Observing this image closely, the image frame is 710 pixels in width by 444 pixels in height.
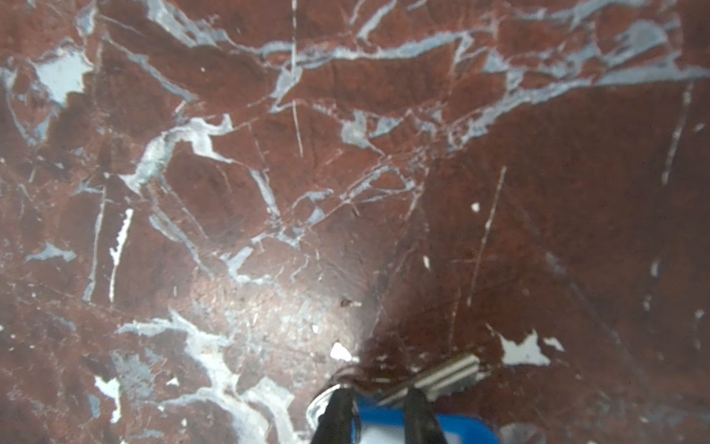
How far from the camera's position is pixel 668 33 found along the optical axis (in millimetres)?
72

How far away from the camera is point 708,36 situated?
0.070m

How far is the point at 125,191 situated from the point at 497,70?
0.115 meters

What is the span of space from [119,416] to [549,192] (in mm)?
157

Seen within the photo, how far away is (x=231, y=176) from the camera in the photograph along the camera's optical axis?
0.106 m

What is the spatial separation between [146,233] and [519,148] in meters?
0.113

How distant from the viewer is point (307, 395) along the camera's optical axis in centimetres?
11.2

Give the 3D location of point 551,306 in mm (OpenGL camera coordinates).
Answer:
(50, -20, -89)

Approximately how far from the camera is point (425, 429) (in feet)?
0.252

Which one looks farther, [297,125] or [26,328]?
[26,328]

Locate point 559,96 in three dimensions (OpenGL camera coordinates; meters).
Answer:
(0.048, 0.028, -0.080)

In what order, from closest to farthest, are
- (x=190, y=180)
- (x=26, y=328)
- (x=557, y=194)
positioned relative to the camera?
(x=557, y=194) < (x=190, y=180) < (x=26, y=328)

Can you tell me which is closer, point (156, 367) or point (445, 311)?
point (445, 311)

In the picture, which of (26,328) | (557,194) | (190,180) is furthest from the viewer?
(26,328)

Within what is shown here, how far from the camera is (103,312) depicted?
0.128 metres

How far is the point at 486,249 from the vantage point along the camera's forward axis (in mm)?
90

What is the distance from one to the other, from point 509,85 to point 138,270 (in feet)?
0.403

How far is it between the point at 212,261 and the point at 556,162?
10.0 centimetres

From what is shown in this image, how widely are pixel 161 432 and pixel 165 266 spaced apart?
0.057m

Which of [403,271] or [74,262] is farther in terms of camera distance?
[74,262]

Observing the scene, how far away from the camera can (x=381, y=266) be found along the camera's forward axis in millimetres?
99

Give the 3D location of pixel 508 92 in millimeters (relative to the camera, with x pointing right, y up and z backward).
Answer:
(37, 29, -82)

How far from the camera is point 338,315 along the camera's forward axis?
0.343ft
